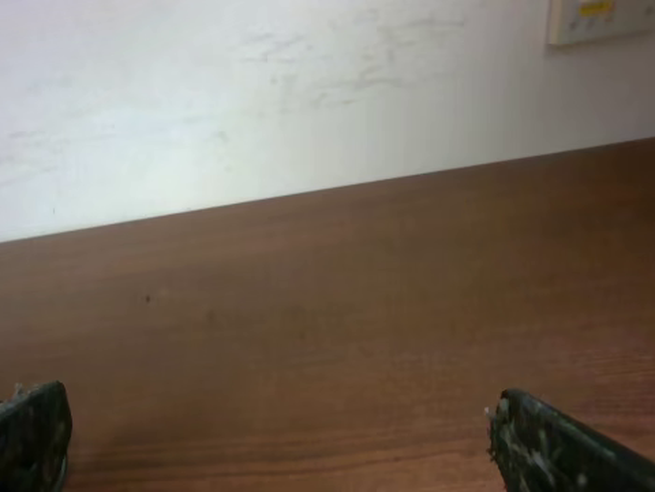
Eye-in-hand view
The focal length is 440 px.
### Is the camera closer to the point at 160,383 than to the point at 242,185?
yes

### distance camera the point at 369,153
24.0 inches

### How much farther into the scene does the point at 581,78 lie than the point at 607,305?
8.9 inches

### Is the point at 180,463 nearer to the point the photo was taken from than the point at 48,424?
no

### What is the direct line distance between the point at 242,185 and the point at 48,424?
21.6 inches

